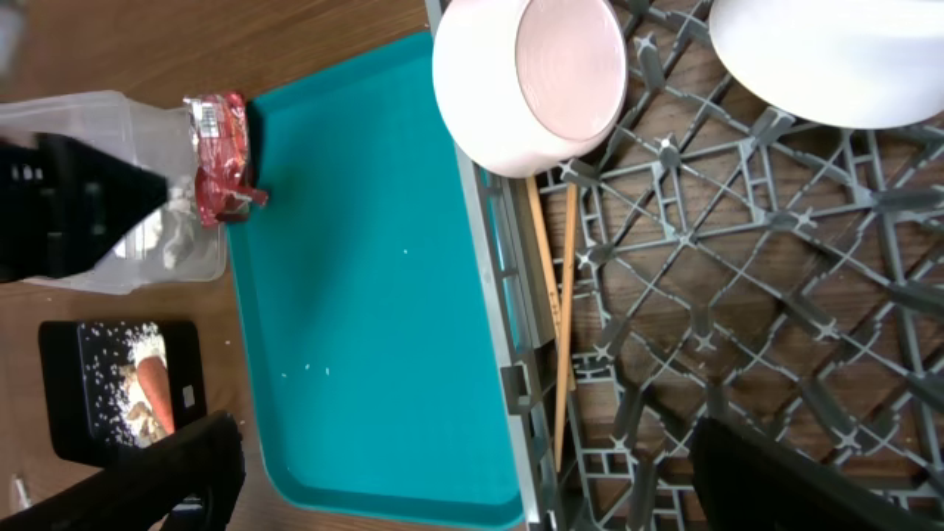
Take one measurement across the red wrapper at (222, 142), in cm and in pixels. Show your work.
Real span ~ 12.2 cm
Edge pixels: (214, 95), (235, 220)
Span in the image = sqrt((235 - 214)**2 + (220 - 95)**2) = 127 px
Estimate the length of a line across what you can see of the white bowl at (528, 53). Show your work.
Real span ~ 10.6 cm
Edge pixels: (435, 88), (624, 88)
Span in the image = 624 - 435 = 189 px
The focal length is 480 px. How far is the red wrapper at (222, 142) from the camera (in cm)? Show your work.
Distance = focal length * real span / span in the image = 480 * 12.2 / 127 = 46.1 cm
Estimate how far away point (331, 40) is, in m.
0.443
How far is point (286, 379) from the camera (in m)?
0.494
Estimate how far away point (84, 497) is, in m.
0.060
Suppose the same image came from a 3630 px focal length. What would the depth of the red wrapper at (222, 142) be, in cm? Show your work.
Distance = focal length * real span / span in the image = 3630 * 12.2 / 127 = 348.7 cm
